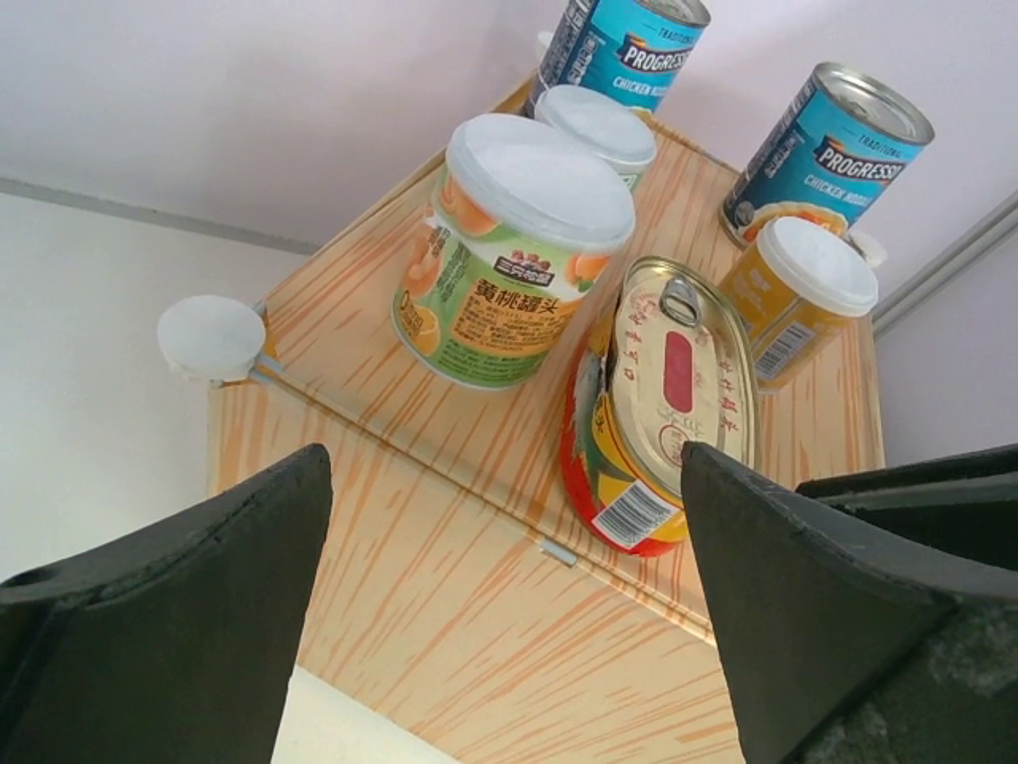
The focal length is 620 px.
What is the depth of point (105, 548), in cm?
8.8
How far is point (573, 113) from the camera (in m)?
0.32
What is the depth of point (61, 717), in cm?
6.3
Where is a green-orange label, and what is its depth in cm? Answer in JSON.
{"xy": [509, 255], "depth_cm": 21.6}
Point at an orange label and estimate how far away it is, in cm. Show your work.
Location: (791, 295)
Opposite edges: (720, 282), (809, 357)
Size in the image = √((809 − 720)² + (357 − 282)²) = 116 px
Physical size ≈ 5.9 cm
Distance from the camera = focal length × physical size / size in the image = 620 × 5.9 / 116 = 31.5 cm
